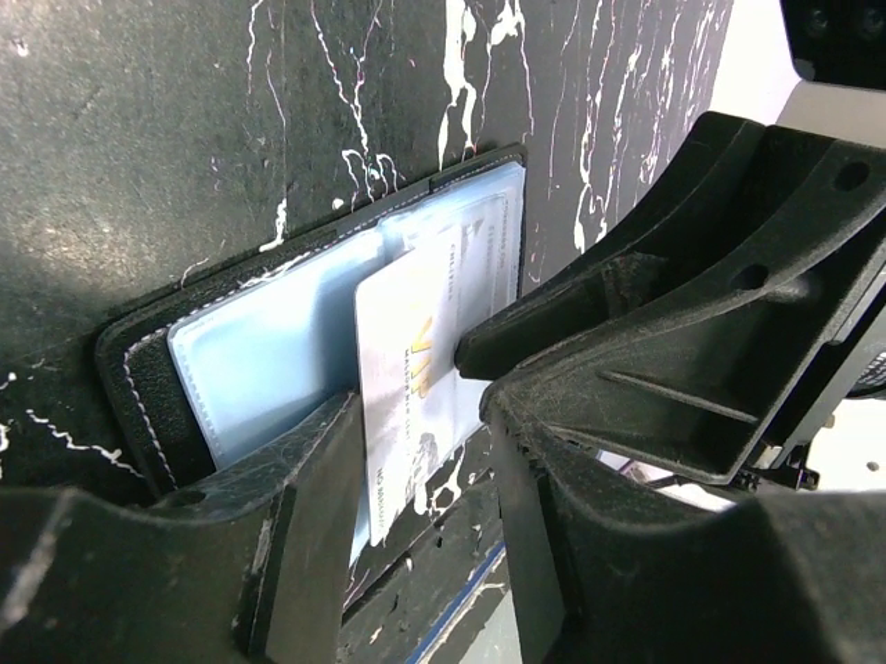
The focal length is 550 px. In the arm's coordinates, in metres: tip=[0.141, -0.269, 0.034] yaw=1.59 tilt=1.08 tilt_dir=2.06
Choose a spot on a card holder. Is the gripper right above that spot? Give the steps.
Card holder: at (170, 448)
Where the gripper would land: (396, 394)
Offset right in the image ≈ -0.061 m
Offset up in the image ≈ 0.016 m (measured parallel to the ground, though from here the point appears below the landing spot)
Image right, in the arm's axes = (cos(yaw), sin(yaw)) = (cos(1.59), sin(1.59)) = (-0.019, 1.000)
Image up, in the arm's axes = (-sin(yaw), cos(yaw)) = (-1.000, -0.019)
Move = offset right · image right + offset up · image up = -0.061 · (-0.019, 1.000) + 0.016 · (-1.000, -0.019) = (-0.015, -0.061) m
Target = tip + move = (0.141, -0.269) + (-0.015, -0.061) = (0.126, -0.330) m
Distance to move = √((-0.015)² + (-0.061)²) = 0.063 m
Lined up (within 0.02 m)? 0.063 ≥ 0.02, so no
